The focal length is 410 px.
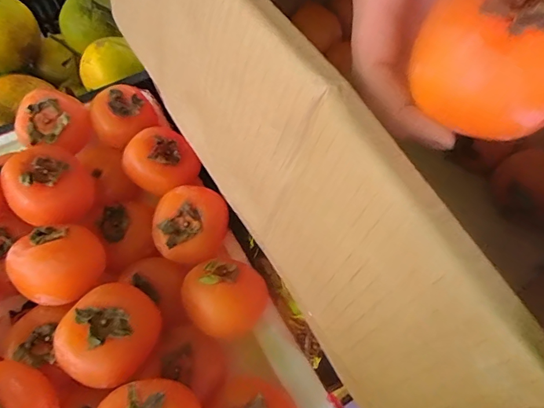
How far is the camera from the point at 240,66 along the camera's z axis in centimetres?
21.9

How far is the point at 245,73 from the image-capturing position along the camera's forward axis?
0.22 m

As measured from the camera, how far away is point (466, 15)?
15.3 centimetres

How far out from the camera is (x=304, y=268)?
23.0cm

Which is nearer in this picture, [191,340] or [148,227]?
[191,340]

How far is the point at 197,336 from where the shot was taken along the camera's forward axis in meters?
0.33

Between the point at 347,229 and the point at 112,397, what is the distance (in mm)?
200

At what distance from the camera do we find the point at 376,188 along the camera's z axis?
0.16 meters

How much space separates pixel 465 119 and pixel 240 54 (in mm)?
117

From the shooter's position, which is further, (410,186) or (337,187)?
(337,187)

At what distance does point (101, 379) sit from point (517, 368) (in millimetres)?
258

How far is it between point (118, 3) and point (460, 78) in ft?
1.02

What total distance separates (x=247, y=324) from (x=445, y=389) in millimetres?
192

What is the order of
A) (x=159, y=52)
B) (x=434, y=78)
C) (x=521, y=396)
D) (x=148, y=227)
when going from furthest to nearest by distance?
(x=148, y=227), (x=159, y=52), (x=434, y=78), (x=521, y=396)

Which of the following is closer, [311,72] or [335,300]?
[311,72]

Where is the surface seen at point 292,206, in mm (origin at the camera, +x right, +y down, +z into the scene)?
(11, 1, 222)

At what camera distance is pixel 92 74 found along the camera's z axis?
1.821ft

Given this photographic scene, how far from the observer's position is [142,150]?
0.39m

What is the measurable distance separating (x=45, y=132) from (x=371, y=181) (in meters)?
0.36

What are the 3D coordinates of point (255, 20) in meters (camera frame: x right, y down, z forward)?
(-0.008, -0.091, 0.201)

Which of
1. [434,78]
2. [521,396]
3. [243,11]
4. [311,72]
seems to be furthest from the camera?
[243,11]

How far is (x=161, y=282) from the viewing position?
356 millimetres

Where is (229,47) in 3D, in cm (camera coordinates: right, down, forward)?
(-2.3, -8.5, 22.1)
